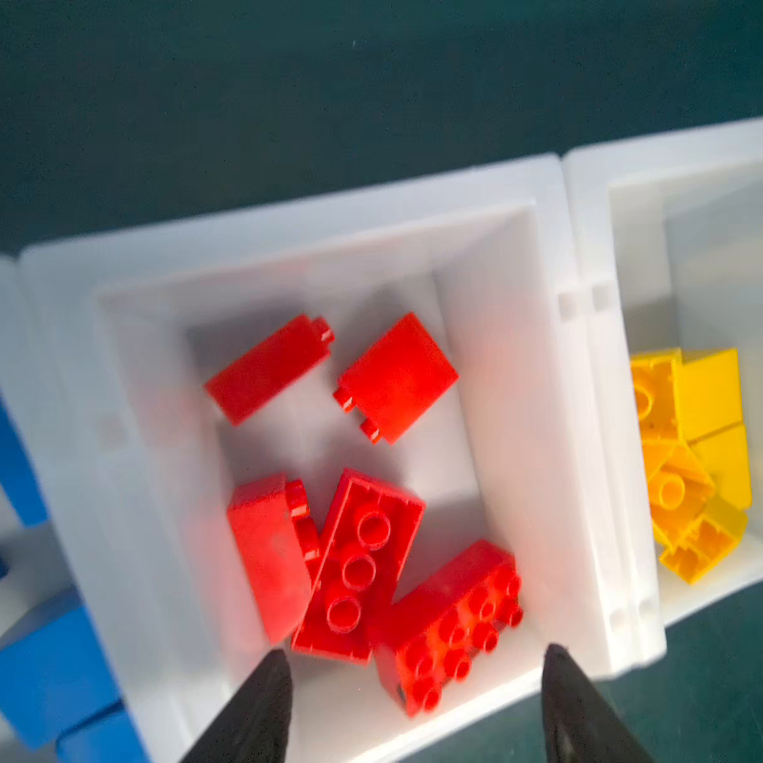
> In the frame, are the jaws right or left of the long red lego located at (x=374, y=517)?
Right.
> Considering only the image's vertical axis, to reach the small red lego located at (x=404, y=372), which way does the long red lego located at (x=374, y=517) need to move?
Up.
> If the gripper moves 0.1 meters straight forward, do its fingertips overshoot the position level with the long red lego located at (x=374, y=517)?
Yes.
